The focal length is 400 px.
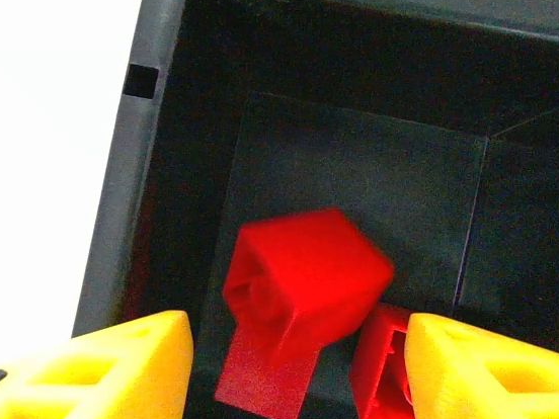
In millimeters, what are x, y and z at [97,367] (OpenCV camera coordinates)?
(-33, 29, 73)

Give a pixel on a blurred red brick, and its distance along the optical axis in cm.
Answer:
(306,284), 11.4 cm

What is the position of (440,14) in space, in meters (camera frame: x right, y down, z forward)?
(0.034, -0.041, 0.082)

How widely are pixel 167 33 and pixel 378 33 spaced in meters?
0.048

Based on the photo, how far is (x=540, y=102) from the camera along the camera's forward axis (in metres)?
0.109

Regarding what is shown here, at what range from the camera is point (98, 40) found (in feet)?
0.559

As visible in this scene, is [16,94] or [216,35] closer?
[216,35]

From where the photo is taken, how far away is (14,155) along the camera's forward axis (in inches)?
6.78

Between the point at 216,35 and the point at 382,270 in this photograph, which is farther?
the point at 382,270

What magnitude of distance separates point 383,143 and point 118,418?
0.422 ft

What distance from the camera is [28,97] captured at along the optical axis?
172 millimetres

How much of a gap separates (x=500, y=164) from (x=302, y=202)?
7.5cm

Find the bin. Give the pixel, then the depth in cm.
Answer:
(125, 193), 8.6 cm

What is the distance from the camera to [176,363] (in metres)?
0.087

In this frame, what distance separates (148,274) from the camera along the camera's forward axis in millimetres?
98

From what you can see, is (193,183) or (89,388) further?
(193,183)

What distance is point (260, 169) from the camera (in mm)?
159

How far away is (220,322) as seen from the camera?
0.160 m

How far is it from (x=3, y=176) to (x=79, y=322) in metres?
0.121
